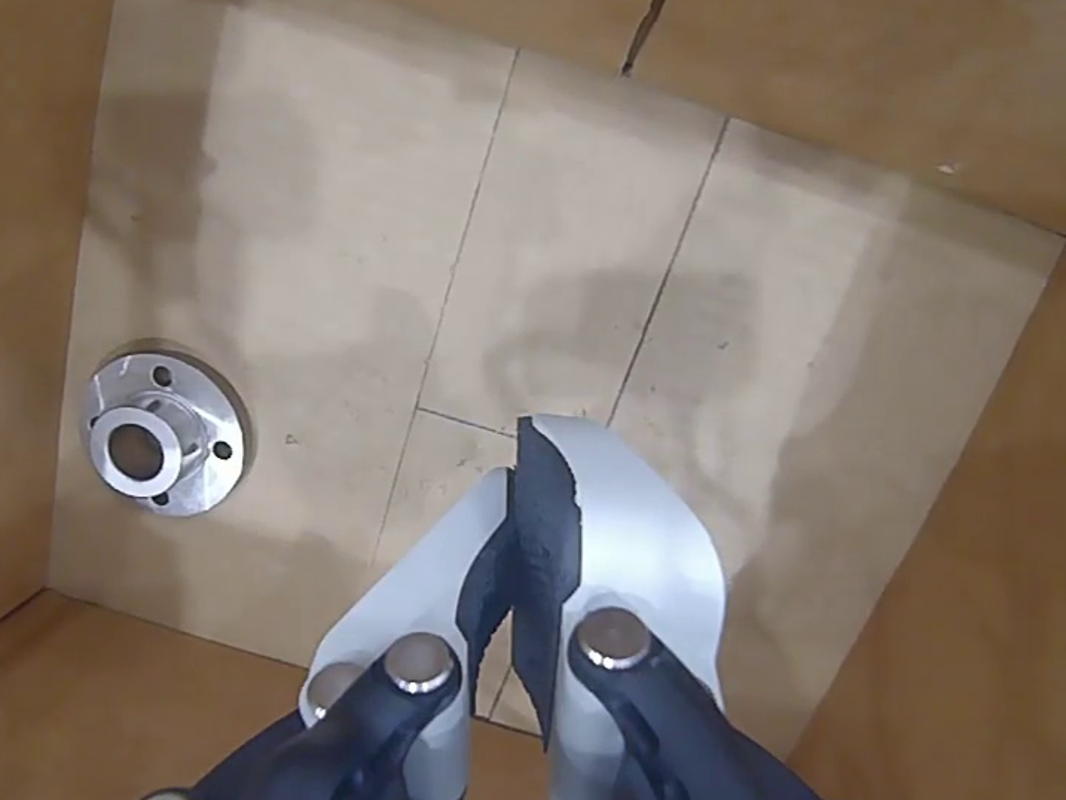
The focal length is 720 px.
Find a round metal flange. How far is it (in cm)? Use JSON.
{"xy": [165, 421], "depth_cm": 22.5}
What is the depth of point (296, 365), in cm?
23.4
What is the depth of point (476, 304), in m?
0.225
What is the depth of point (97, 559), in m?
0.259
